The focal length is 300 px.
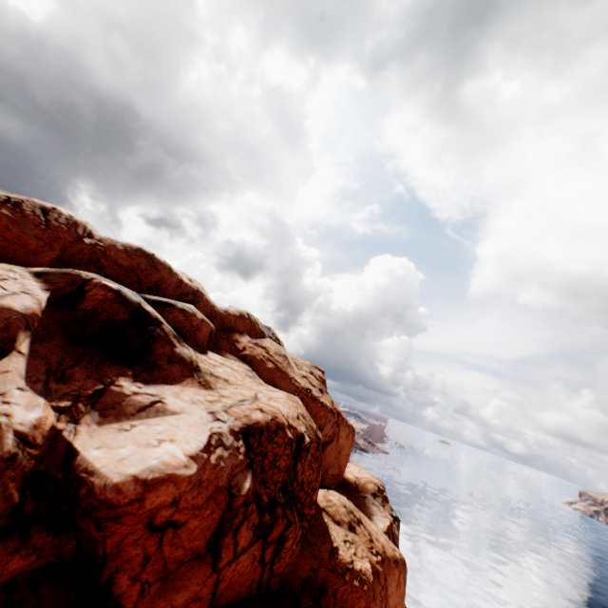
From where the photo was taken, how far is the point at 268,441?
17312mm

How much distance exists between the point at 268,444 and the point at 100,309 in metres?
12.9

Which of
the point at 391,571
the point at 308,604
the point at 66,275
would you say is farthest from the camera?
the point at 391,571

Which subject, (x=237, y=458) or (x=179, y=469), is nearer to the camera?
(x=179, y=469)

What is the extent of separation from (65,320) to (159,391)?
673cm

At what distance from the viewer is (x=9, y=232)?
2006 centimetres

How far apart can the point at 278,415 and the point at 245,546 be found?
6534 mm

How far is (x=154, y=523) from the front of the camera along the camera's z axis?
37.6 feet

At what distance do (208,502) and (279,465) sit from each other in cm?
459

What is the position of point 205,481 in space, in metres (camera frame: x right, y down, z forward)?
(-4.20, 7.58, 13.00)

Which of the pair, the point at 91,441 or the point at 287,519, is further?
the point at 287,519

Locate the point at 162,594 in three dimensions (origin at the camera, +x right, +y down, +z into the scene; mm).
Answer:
(-5366, 11039, 11562)

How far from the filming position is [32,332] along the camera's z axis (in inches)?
585

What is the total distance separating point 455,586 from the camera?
5303cm

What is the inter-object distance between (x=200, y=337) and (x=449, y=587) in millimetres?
62607

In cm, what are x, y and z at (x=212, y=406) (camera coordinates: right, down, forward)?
(-541, 603, 1794)

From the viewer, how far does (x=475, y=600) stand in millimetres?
50625

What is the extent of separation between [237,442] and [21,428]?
28.8ft

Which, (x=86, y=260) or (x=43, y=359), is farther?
(x=86, y=260)

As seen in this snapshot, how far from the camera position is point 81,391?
14.2 meters

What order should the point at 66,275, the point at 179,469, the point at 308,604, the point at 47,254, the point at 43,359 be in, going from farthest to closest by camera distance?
the point at 47,254, the point at 66,275, the point at 308,604, the point at 43,359, the point at 179,469

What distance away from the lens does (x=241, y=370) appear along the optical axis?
26.5 m

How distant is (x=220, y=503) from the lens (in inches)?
530
